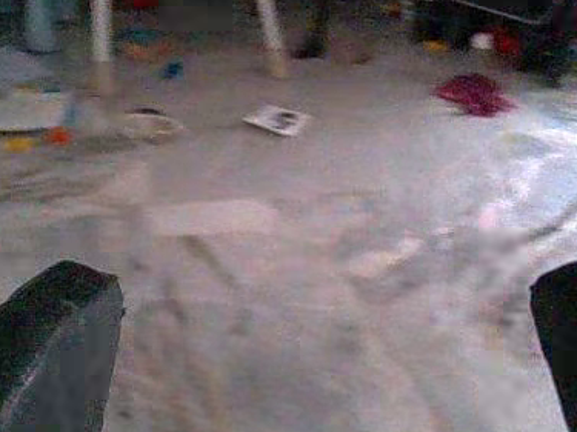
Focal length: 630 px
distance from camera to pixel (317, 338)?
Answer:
approx. 103.1 cm
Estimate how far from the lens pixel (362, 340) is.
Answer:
approx. 103.4 cm
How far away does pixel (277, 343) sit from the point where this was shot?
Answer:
approx. 101.7 cm
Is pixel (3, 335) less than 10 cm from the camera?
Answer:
yes
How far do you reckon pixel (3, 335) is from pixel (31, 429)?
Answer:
approx. 1.2 cm
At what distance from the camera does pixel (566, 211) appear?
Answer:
approx. 131.7 cm
